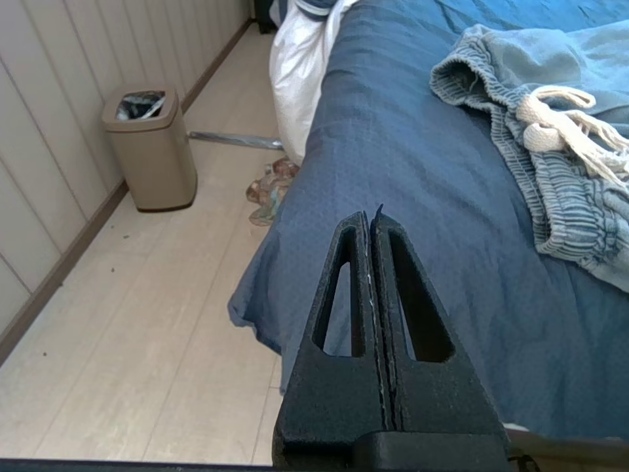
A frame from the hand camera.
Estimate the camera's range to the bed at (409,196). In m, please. approx. 0.401 m
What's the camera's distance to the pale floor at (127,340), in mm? approx. 927 mm
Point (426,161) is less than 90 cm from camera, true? yes
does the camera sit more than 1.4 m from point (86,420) no
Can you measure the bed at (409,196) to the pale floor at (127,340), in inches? approx. 30.1 in
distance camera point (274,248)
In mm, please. approx. 411 mm
